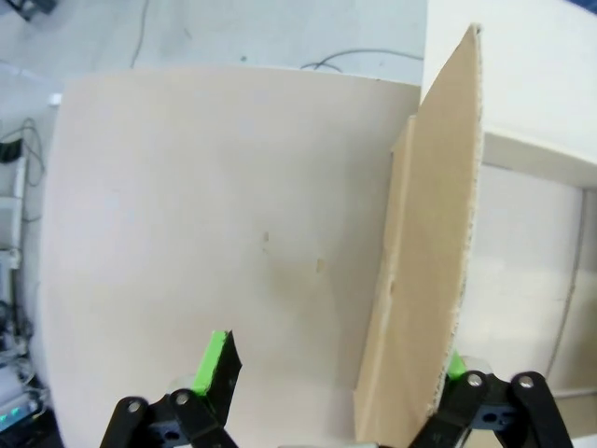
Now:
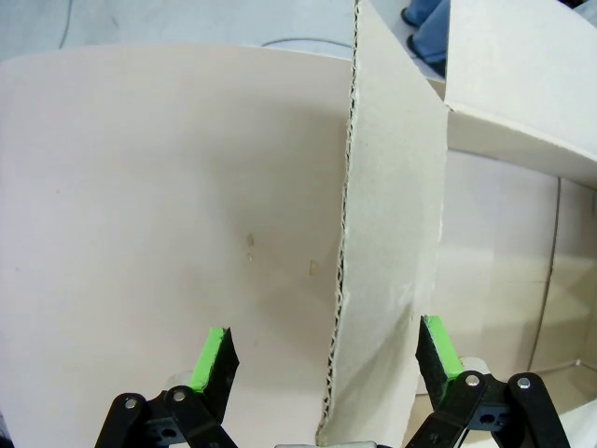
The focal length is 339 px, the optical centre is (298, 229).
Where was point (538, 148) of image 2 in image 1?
[540, 157]
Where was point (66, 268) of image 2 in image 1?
[117, 251]
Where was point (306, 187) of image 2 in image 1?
[317, 193]
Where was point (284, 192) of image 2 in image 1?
[297, 197]
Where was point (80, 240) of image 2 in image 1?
[130, 229]
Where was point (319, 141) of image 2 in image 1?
[330, 152]
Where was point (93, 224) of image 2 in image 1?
[141, 217]
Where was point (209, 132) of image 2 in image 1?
[236, 144]
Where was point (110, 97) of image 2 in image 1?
[157, 113]
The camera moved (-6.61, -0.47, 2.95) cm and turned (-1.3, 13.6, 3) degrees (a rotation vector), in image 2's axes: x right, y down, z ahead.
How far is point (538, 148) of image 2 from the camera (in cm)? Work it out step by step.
Same point in image 1: (540, 157)
Lens distortion: too large to triangulate
Estimated depth ≈ 22.5 cm
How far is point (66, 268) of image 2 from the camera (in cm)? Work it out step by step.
Same point in image 1: (117, 251)
Lens distortion: too large to triangulate
Estimated depth ≈ 26.1 cm
